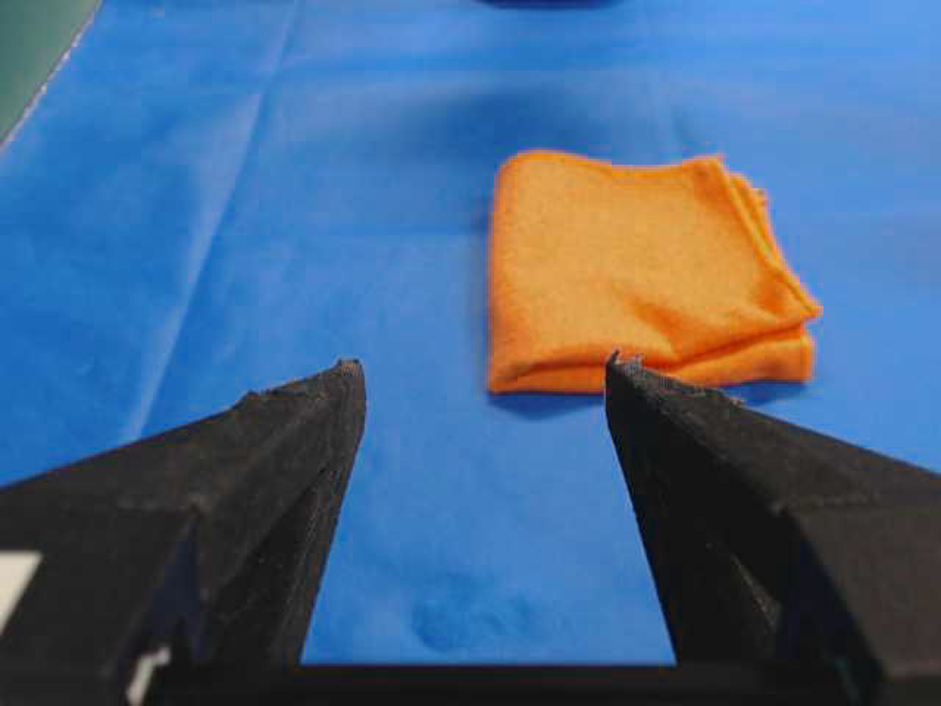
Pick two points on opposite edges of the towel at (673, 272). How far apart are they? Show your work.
Actual size ≈ 14.2 cm
Edges: (490, 272), (791, 272)
Size in pixels = 791 - 490 = 301 px
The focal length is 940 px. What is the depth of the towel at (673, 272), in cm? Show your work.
Distance from the camera = focal length · actual size / size in pixels = 940 · 14.2 / 301 = 44.3 cm
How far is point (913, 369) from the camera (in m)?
0.425
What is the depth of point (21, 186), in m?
0.587
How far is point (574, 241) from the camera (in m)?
0.475
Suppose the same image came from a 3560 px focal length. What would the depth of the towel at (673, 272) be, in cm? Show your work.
Distance from the camera = focal length · actual size / size in pixels = 3560 · 14.2 / 301 = 167.9 cm
